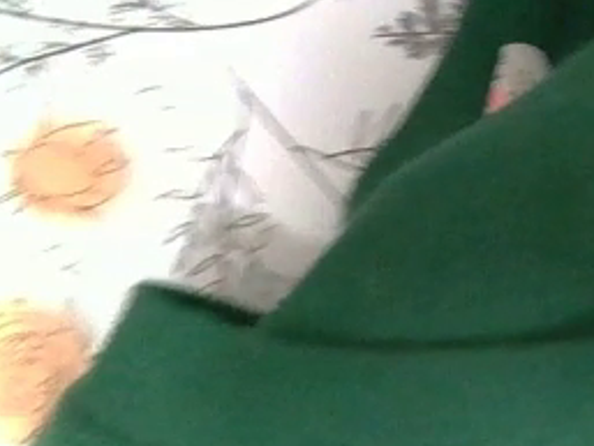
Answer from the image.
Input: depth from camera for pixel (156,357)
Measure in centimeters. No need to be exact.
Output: Around 16 cm.
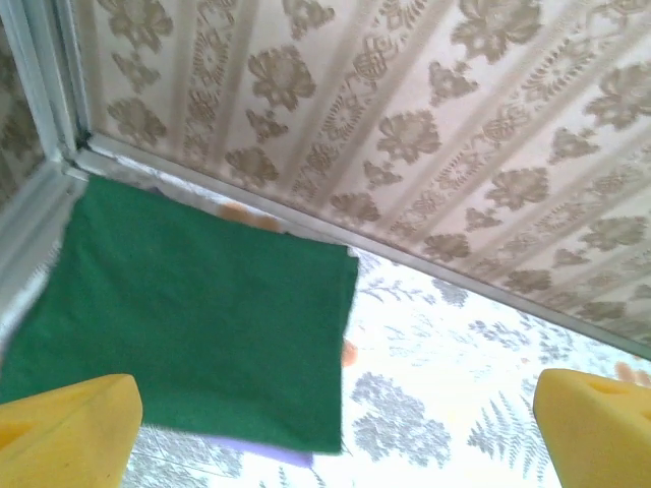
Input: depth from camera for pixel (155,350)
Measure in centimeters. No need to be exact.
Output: Around 33 cm.
